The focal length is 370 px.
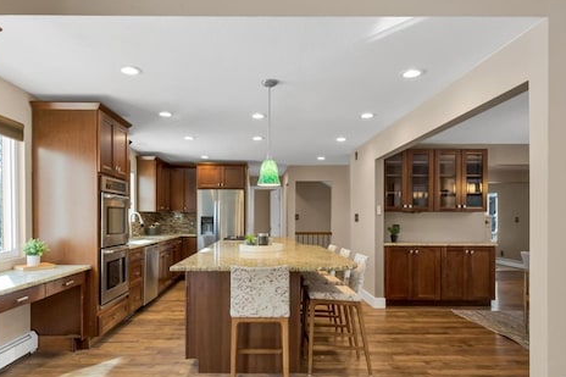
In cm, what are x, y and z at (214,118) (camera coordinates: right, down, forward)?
(-81, -80, 432)

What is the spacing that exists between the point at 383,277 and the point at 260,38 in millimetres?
3849

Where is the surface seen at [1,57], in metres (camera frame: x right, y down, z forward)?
(-2.04, -0.94, 2.62)

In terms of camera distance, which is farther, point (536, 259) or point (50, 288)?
point (50, 288)

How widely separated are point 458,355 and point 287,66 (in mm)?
2898

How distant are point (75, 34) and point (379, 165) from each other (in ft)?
13.3

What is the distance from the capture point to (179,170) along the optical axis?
738 cm

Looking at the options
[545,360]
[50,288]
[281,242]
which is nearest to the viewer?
[545,360]

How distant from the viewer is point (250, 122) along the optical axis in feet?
14.8

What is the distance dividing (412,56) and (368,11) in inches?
26.3

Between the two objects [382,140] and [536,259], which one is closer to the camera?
[536,259]

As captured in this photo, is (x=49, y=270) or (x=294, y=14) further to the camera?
(x=49, y=270)

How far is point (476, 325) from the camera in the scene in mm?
4319

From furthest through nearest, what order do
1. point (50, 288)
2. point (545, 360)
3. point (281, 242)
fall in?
point (281, 242) → point (50, 288) → point (545, 360)

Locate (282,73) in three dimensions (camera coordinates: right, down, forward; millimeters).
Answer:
(-14, -900, 3011)

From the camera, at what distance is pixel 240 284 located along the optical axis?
2.41m

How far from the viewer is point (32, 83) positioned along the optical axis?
3107mm

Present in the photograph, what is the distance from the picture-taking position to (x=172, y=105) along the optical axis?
378cm

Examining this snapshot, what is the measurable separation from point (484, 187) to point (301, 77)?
157 inches

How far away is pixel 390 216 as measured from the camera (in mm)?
5918

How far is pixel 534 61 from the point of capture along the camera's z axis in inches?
93.7

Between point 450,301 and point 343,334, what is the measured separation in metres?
2.99

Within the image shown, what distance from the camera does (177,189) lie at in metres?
7.34
